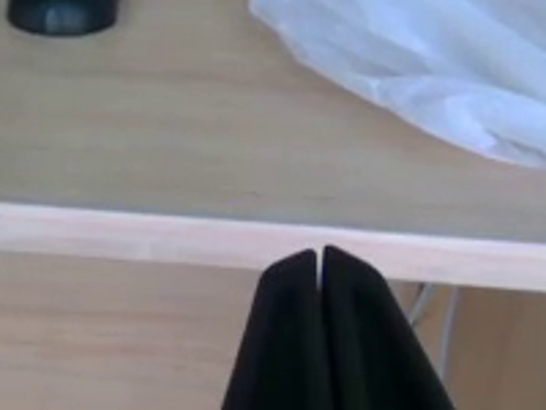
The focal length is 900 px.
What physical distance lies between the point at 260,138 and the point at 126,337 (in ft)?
2.027

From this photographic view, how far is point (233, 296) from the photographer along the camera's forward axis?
0.891 m

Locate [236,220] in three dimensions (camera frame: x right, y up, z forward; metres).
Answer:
(-0.012, -0.005, 0.286)

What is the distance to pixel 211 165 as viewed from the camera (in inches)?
12.59

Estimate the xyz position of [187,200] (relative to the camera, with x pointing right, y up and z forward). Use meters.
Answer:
(-0.029, 0.001, 0.295)

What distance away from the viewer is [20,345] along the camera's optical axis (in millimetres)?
927

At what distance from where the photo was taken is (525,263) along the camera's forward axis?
288 mm

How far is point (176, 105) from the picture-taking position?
0.363 metres

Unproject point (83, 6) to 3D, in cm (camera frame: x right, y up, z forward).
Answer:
(-8.8, 9.0, 41.9)

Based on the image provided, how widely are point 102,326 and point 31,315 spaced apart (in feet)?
0.242

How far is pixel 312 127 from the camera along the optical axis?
1.159 feet

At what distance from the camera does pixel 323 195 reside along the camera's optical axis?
1.001 ft

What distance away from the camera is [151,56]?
0.407 meters

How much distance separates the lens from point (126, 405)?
96.6 cm

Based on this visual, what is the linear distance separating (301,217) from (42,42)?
18.3 cm

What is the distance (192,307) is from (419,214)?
24.29 inches
